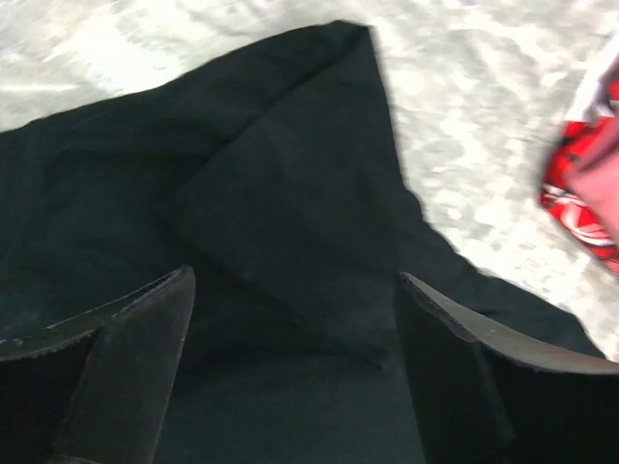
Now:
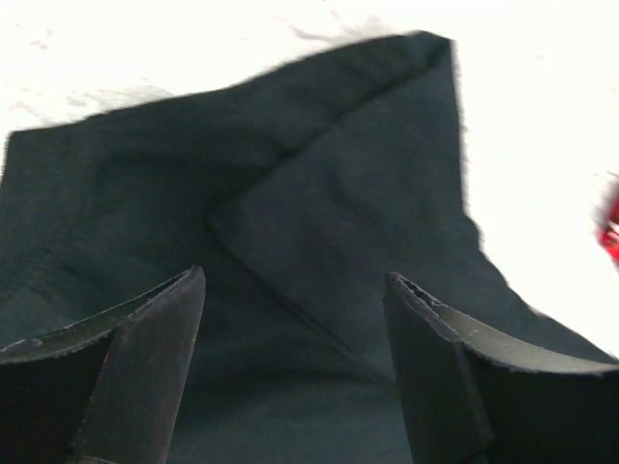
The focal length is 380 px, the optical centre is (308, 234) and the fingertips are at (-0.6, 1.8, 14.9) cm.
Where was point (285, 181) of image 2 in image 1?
[225, 167]
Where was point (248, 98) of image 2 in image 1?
[180, 93]
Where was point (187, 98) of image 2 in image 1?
[122, 97]
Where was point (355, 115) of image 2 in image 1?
[284, 102]
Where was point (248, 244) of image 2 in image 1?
[198, 229]
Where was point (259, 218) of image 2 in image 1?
[206, 205]
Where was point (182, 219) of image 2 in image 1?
[132, 211]
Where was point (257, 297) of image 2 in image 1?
[213, 279]
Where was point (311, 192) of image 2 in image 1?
[253, 176]
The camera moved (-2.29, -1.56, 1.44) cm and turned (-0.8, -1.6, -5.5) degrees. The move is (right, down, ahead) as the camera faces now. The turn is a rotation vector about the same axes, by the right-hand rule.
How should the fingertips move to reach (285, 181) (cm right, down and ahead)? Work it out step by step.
In image 1: (225, 167)
Lens distortion: small
With the camera's turn undone = (225, 167) rotated by (0.8, 1.6, 5.5) degrees = (243, 155)
Parallax in x = 243 − 285 = -42 px
Pixels from centre = 243 − 308 = -65 px
Depth = (focal length × move right − pixels from centre × move ahead) / parallax = (380 × (-2.29) − (-65) × 1.44) / (-42) = (-870.2 − (-93.6)) / (-42) = -776.6 / (-42) = 18.5 cm
Right of the camera = (x − centre x) × depth / focal length = (285 − 308) × 18.5 / 380 = -1.1 cm
Down from the camera = (y − centre y) × depth / focal length = (181 − 234) × 18.5 / 380 = -2.6 cm
From the fingertips = (right, down, depth) − fingertips = (-1.1, -2.6, 18.5) − (-0.6, 1.8, 14.9) = (-0.5, -4.4, 3.6) cm
Between the fingers? no
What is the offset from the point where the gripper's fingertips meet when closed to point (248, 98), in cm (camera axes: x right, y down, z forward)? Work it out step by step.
In image 1: (180, 93)
Lens distortion: small
With the camera's turn undone = (180, 93) rotated by (0.8, 1.6, 5.5) degrees = (205, 77)
Parallax in x = 205 − 248 = -43 px
Pixels from centre = 205 − 308 = -103 px
Depth = (focal length × move right − pixels from centre × move ahead) / parallax = (380 × (-2.29) − (-103) × 1.44) / (-43) = (-870.2 − (-148.32)) / (-43) = -721.88 / (-43) = 16.8 cm
Right of the camera = (x − centre x) × depth / focal length = (248 − 308) × 16.8 / 380 = -2.7 cm
Down from the camera = (y − centre y) × depth / focal length = (98 − 234) × 16.8 / 380 = -6.0 cm
From the fingertips = (right, down, depth) − fingertips = (-2.7, -6.0, 16.8) − (-0.6, 1.8, 14.9) = (-2.1, -7.8, 1.9) cm
Between the fingers? no
